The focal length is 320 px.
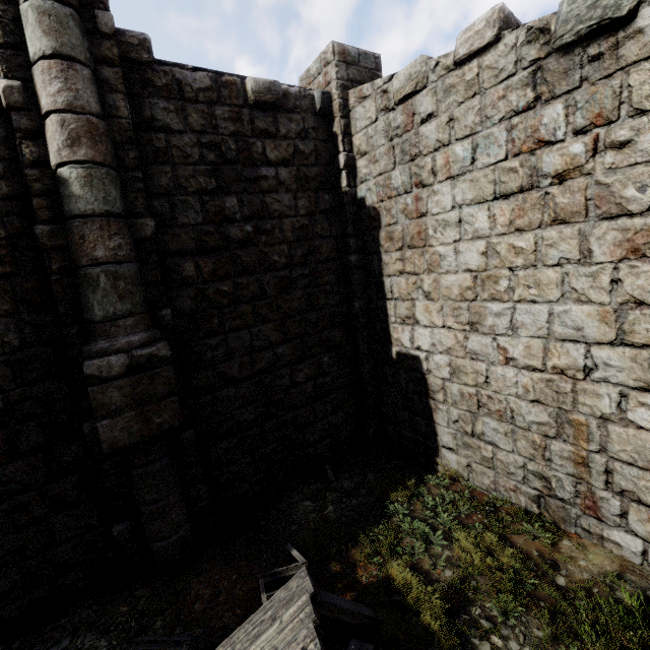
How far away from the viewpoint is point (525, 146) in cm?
407

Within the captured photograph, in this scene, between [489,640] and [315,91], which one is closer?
[489,640]

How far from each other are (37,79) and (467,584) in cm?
817

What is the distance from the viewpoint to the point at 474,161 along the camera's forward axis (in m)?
4.63

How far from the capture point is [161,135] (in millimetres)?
5035

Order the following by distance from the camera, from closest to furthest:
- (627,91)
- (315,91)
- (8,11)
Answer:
1. (627,91)
2. (8,11)
3. (315,91)

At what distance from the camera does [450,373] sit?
18.6 feet

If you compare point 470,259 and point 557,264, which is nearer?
point 557,264

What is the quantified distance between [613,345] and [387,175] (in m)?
4.34

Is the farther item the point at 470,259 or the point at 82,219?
the point at 470,259

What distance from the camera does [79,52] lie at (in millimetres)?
4035

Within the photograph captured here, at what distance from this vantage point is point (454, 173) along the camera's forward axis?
193 inches

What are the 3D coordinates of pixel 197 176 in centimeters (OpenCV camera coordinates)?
(-210, -245, 536)

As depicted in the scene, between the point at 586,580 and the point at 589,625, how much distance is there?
48 cm

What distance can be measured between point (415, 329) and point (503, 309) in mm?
1704

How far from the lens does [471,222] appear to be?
4836 millimetres

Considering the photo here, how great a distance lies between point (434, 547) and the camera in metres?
4.70

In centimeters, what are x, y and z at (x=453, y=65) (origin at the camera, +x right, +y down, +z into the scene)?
(183, -369, 462)

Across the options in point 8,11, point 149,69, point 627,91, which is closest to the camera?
point 627,91

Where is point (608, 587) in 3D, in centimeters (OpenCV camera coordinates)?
(329, 305, 377)

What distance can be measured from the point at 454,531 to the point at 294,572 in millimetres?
2504

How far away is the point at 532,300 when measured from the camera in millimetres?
4344

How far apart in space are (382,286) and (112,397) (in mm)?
4940
